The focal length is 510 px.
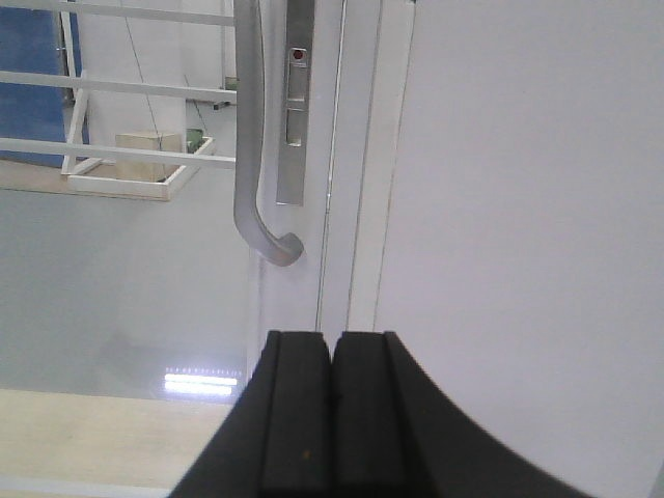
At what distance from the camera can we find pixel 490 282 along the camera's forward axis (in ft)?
1.914

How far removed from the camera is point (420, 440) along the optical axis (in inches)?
3.03

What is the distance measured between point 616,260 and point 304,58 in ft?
1.314

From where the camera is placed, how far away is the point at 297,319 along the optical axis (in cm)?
58.2

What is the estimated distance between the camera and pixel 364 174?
52.6 cm

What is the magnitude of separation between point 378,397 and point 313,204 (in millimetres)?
447

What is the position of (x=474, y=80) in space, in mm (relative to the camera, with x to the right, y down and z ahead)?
(135, -145, 504)

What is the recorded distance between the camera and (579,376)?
62.7 cm

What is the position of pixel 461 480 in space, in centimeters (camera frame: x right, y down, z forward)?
(1.6, 3.3, 6.8)

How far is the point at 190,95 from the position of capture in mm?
494

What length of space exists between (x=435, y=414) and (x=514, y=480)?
0.018 metres

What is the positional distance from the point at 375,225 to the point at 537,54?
0.227 metres

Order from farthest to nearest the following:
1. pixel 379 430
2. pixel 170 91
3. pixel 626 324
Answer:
1. pixel 626 324
2. pixel 170 91
3. pixel 379 430

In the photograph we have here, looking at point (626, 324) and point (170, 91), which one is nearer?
point (170, 91)

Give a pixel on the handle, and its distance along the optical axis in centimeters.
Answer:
[250, 136], 45.0 centimeters

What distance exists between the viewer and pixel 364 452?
0.078 m

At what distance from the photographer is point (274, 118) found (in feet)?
1.640

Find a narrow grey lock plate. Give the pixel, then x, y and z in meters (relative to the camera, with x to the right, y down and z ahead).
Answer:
[296,104], at (-0.037, -0.121, 0.496)
